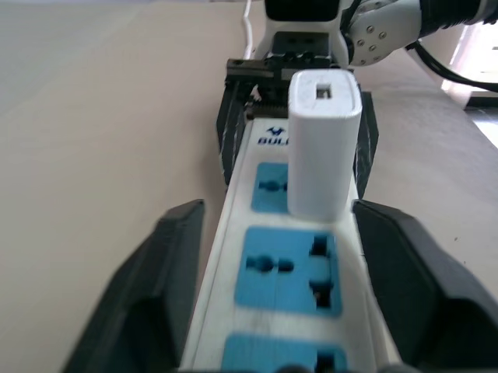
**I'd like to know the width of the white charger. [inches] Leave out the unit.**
0.8

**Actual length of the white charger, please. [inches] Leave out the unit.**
2.2

